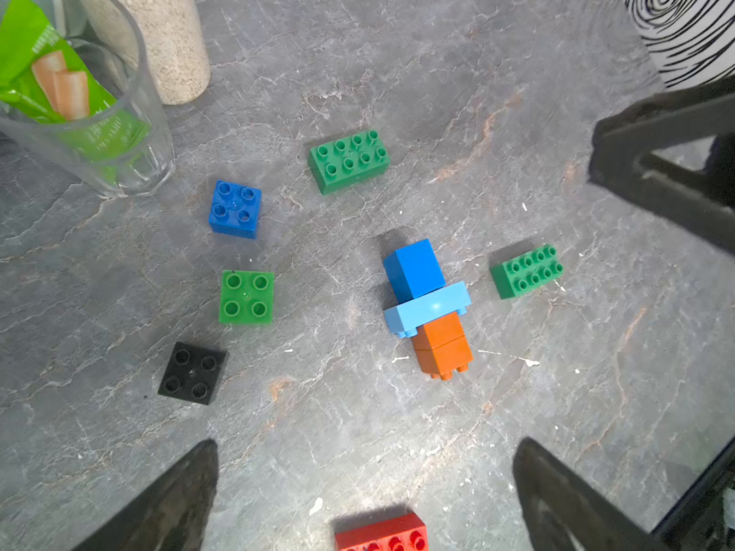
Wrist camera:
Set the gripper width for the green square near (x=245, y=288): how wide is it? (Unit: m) roughly 0.032 m
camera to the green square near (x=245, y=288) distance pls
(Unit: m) About 0.199 m.
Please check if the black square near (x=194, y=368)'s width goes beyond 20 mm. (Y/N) Y
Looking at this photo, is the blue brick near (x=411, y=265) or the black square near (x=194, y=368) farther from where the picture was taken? The farther one is the blue brick.
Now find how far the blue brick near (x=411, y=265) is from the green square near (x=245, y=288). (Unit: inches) Close to 4.8 in.
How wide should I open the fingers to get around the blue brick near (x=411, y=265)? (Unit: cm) 4.2 cm wide.
